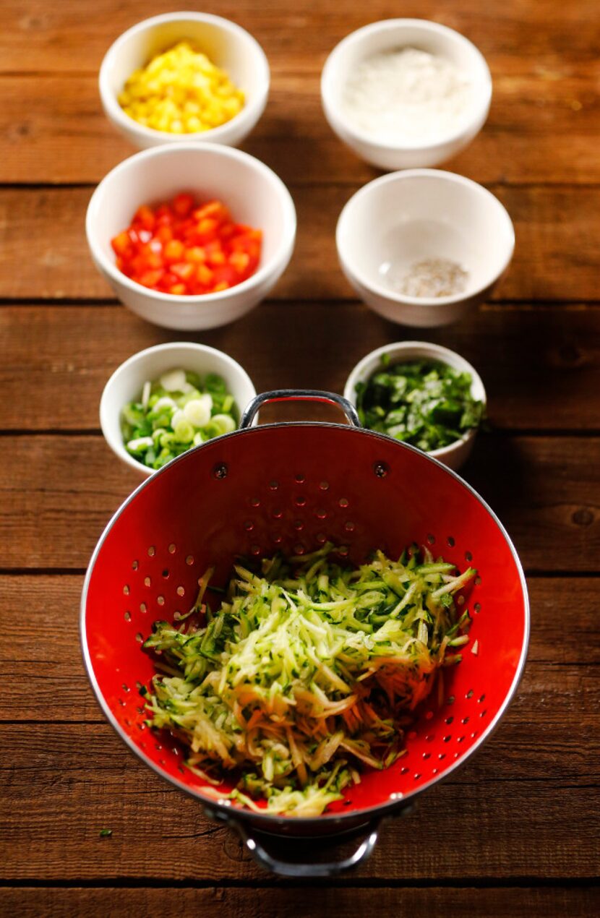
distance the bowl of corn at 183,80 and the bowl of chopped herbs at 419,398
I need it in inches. 11.1
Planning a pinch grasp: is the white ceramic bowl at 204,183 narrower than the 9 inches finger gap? yes
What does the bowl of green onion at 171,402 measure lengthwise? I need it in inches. 3.7
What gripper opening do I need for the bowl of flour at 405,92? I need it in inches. 4.6
